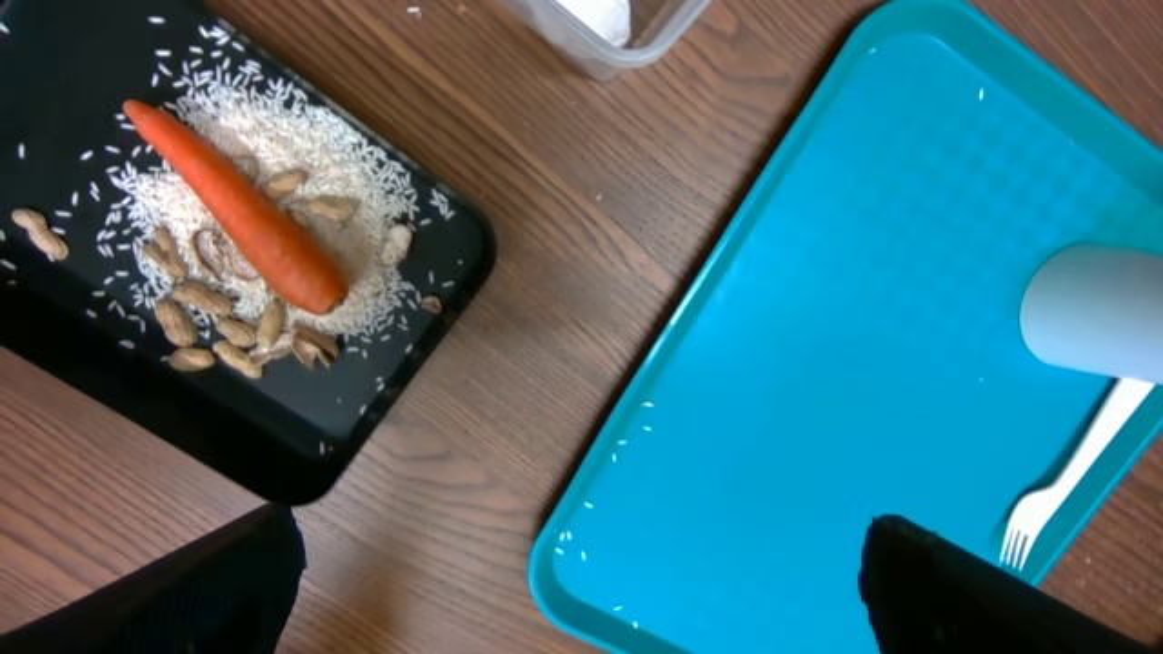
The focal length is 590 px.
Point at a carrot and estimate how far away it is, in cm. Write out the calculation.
Position in the image: (300, 273)
Edge pixels: (140, 101), (333, 306)
Span in the image = √((333 - 140)² + (306 - 101)²) = 282 px
Actual span ≈ 13.4 cm
Distance from the camera = focal length × actual span / span in the image = 590 × 13.4 / 282 = 28.0 cm
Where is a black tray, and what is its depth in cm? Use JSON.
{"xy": [277, 429], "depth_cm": 32.9}
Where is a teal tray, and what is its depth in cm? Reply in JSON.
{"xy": [842, 398], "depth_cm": 35.3}
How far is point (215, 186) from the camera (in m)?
0.28
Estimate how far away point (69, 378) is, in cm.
28.7
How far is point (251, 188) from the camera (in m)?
0.28
